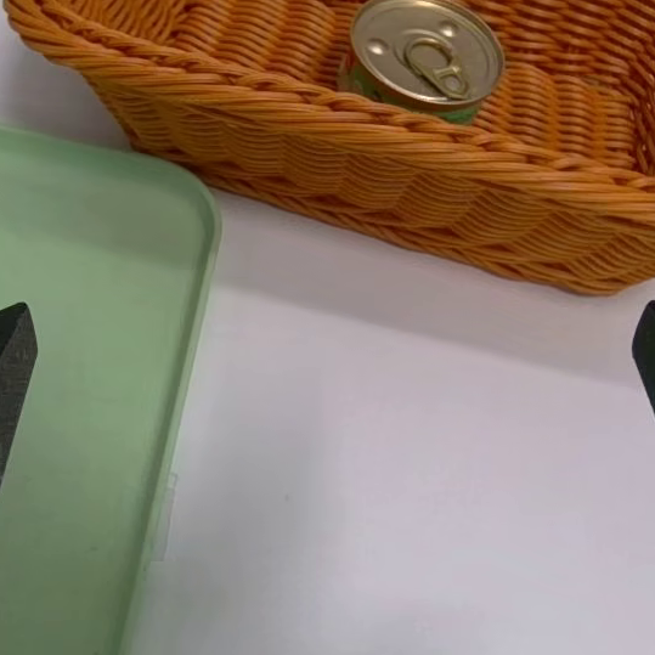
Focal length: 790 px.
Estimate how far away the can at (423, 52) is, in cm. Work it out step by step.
Physical size ≈ 6.6 cm
Endpoints: (350, 31), (500, 75)
Size in the image = sqrt((500 - 350)^2 + (75 - 31)^2) = 156 px
Depth = focal length * physical size / size in the image = 790 * 6.6 / 156 = 33.4 cm
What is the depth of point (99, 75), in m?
0.249
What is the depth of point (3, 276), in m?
0.300
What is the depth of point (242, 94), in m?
0.245
